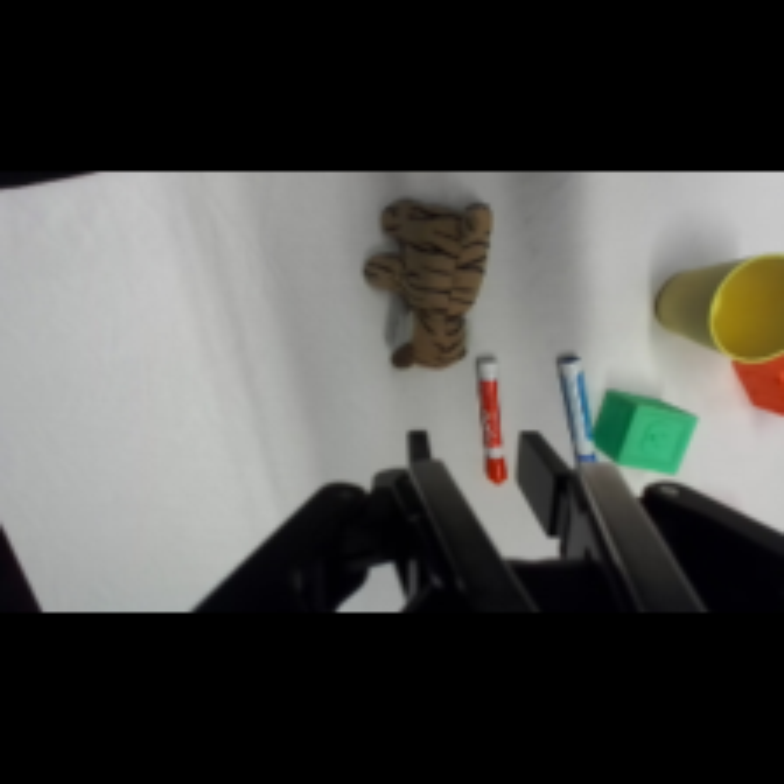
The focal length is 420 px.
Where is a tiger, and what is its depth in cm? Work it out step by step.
Pixel: (439, 267)
Edge pixels: (423, 366), (430, 209)
Size in pixels = √((430 - 423)² + (366 - 209)²) = 157 px
True size ≈ 12.7 cm
Depth = focal length · true size / size in pixels = 420 · 12.7 / 157 = 34.0 cm
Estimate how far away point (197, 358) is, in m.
0.386
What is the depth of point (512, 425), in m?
0.410
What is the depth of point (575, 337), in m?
0.391
